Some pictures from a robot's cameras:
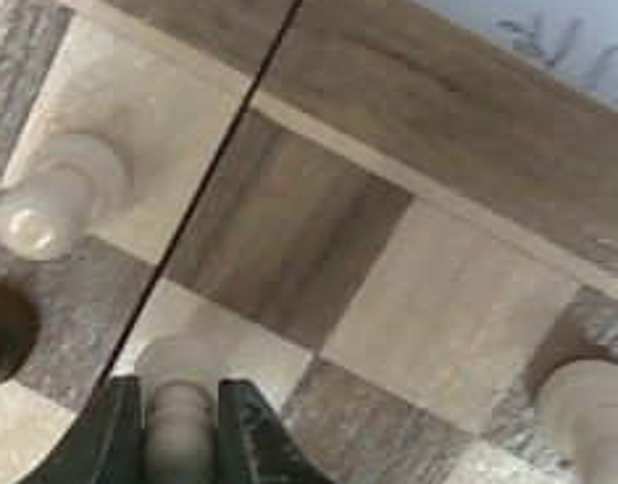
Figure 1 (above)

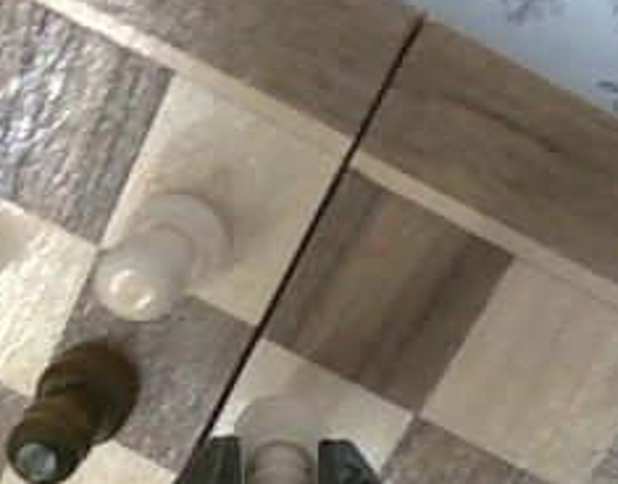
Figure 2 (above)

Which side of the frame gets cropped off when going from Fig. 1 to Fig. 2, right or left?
right
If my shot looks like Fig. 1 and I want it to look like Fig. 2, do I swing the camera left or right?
left
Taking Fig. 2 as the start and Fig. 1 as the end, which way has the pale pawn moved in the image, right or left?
left
